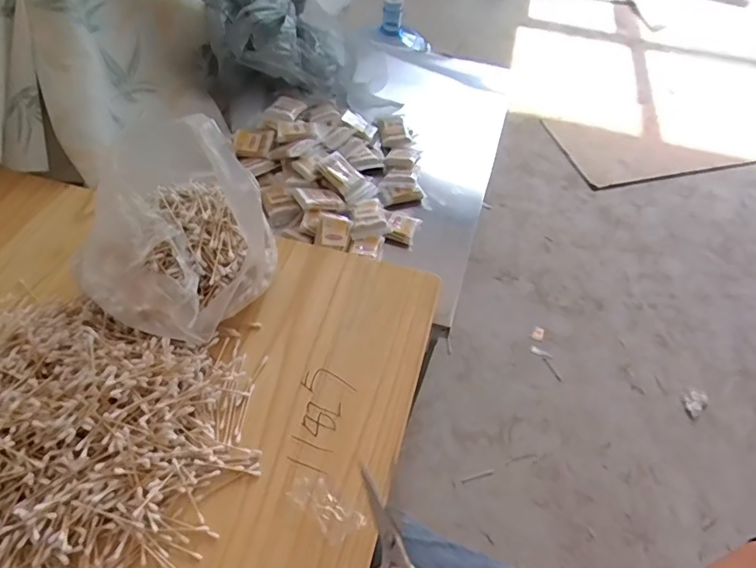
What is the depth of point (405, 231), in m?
0.830
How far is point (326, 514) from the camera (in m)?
0.514
